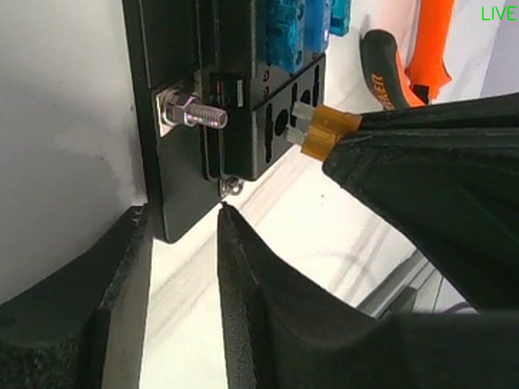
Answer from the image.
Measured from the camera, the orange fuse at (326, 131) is 15.5 cm away.
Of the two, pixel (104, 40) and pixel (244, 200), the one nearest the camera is pixel (104, 40).
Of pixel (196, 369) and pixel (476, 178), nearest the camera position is pixel (476, 178).
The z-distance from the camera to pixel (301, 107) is 16.6 cm.
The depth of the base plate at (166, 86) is 13.7 cm.
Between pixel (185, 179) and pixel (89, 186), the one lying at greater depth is pixel (185, 179).
